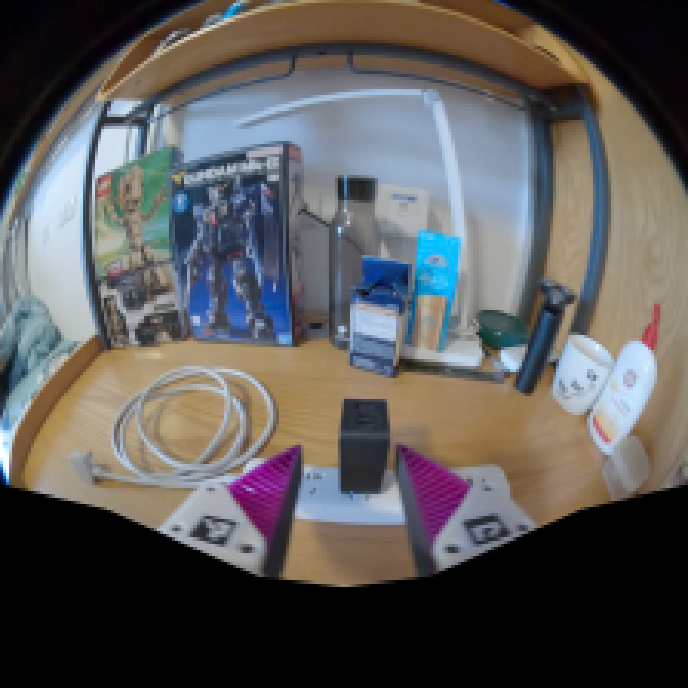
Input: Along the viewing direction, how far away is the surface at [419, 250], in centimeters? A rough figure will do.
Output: 32 cm
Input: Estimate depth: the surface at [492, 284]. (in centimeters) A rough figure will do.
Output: 51 cm
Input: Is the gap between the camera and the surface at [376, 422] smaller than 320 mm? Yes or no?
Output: yes
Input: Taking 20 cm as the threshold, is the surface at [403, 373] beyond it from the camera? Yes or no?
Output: yes
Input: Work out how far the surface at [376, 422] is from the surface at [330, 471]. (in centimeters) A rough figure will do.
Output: 7 cm
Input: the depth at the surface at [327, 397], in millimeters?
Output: 320 mm
